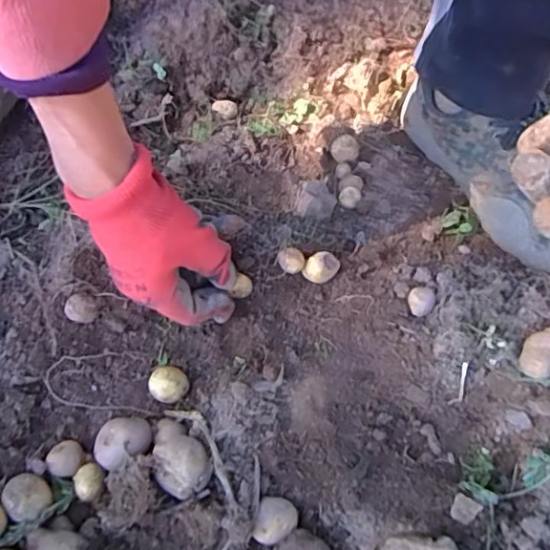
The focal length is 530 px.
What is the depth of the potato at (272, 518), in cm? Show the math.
Edge pixels: (271, 496), (271, 545)
Physical size ~ 3.2 cm
Size in the image = 545 - 496 = 49 px
Distance = focal length * physical size / size in the image = 530 * 3.2 / 49 = 34.6 cm
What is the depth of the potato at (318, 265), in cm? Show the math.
Edge pixels: (301, 270), (339, 270)
Physical size ~ 2.9 cm
Size in the image = 339 - 301 = 38 px
Distance = focal length * physical size / size in the image = 530 * 2.9 / 38 = 40.4 cm
